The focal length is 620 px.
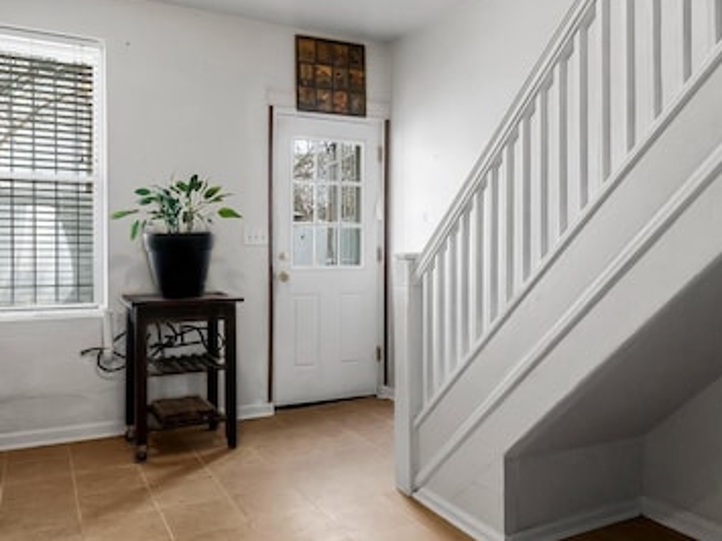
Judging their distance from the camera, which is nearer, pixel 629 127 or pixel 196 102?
pixel 629 127

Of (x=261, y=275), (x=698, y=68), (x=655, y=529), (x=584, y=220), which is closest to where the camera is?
(x=698, y=68)

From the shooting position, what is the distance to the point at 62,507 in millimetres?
2741

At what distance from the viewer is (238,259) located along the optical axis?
415 cm

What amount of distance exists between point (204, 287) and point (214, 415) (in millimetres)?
747

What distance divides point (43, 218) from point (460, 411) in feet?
8.81

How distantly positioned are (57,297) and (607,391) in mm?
3082

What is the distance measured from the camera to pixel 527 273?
2.20 metres

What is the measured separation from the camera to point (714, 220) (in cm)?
159

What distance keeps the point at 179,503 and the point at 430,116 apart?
287 centimetres

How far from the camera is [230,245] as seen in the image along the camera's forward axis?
412 cm

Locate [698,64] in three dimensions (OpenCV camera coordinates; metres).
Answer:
(0.89, -0.55, 1.65)

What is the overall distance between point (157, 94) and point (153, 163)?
43 centimetres

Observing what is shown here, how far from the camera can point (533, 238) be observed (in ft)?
7.06

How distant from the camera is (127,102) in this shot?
3717 millimetres

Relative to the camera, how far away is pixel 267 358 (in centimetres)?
429

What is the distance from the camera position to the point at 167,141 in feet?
12.6

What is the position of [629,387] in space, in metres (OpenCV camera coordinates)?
(0.92, 0.40, 2.19)

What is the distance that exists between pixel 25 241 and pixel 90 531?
185cm

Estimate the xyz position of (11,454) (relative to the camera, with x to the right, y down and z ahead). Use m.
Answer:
(-1.92, 1.01, 3.39)

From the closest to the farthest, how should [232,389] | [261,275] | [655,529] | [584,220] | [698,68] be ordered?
[698,68]
[584,220]
[655,529]
[232,389]
[261,275]

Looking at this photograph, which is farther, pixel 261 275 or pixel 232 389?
pixel 261 275

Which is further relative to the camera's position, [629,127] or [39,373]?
[39,373]
